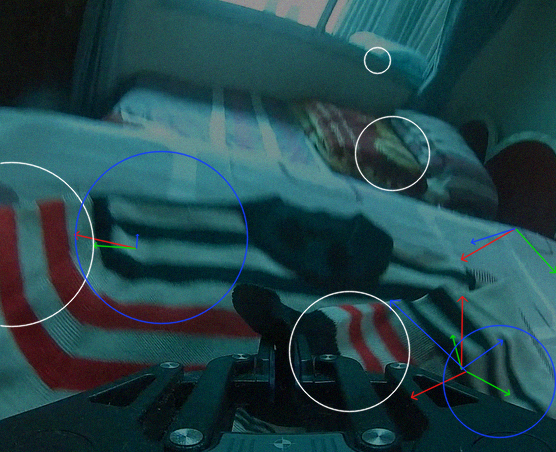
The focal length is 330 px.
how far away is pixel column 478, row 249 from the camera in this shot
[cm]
41.4 centimeters
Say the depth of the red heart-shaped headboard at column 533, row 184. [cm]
137.2 centimeters
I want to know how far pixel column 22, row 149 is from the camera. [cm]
22.2 centimeters
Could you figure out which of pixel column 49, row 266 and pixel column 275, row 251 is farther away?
pixel column 275, row 251
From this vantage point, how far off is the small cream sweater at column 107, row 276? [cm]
17.3 centimeters
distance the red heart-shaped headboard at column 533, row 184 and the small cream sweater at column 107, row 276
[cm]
192.6 centimeters
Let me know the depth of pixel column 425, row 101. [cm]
183.1 centimeters
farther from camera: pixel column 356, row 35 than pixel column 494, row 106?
yep
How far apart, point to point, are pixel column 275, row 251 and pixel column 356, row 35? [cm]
264.5 centimeters
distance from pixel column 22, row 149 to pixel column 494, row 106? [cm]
230.8 centimeters
